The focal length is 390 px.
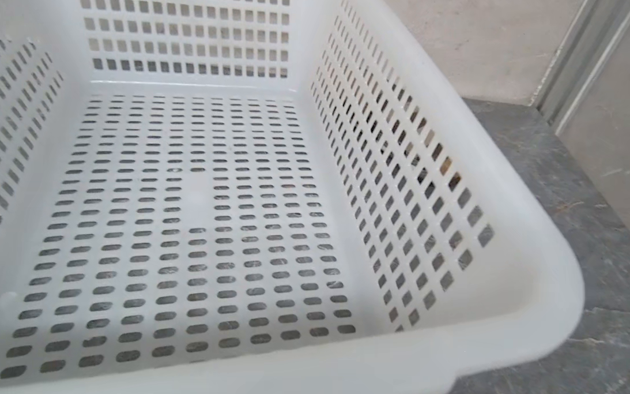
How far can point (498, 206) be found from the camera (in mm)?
149

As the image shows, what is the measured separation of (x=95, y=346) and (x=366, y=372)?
0.158 m

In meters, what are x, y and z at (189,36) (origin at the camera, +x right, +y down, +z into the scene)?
(-0.106, -0.125, 0.354)

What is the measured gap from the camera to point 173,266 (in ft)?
0.745

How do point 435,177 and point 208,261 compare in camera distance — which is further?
point 208,261

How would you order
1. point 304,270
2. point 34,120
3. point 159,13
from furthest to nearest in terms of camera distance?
1. point 159,13
2. point 34,120
3. point 304,270

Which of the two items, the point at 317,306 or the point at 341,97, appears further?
the point at 341,97

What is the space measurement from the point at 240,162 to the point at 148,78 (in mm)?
128

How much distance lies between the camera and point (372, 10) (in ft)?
0.896

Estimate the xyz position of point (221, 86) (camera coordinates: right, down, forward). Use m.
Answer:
(-0.084, -0.092, 0.372)

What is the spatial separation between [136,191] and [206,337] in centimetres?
11.6

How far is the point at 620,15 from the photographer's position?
0.412 meters

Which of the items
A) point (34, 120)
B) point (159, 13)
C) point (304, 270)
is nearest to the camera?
point (304, 270)

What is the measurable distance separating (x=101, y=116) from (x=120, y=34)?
0.231 feet

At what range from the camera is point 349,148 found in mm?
277

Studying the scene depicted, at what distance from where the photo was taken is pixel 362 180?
0.254 m

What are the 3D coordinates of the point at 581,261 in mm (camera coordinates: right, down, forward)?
(203, 46, 278)

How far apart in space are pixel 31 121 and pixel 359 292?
0.240 m

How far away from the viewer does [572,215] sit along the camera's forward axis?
1.038 feet

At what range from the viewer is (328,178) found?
292 millimetres

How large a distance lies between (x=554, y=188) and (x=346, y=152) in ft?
0.673

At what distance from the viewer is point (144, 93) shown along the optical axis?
13.91 inches

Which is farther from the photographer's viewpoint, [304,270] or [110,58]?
[110,58]
